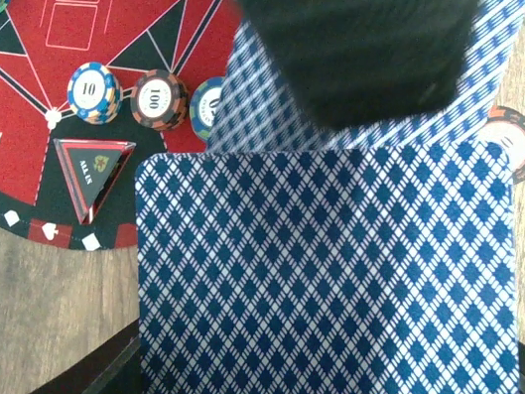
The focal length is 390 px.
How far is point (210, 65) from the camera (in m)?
0.264
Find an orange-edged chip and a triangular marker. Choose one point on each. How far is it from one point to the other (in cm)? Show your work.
Orange-edged chip: at (515, 142), depth ≈ 19.6 cm
Triangular marker: at (95, 172), depth ≈ 28.0 cm
Difference in the image plane ≈ 26.0 cm
Depth difference = 28.0 - 19.6 = 8.4 cm
Distance = √(difference in the image plane² + depth difference²) = √(26.0² + 8.4²) = 27.3 cm
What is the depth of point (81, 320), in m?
0.286
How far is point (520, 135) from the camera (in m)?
0.195
